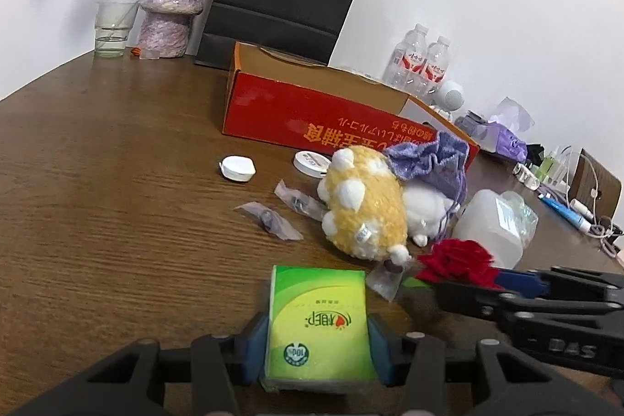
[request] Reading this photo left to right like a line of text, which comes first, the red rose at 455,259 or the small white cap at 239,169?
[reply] the small white cap
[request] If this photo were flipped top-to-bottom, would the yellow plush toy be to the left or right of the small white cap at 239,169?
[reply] right
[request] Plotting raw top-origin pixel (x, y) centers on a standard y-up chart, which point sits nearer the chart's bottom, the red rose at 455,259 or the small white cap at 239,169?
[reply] the small white cap
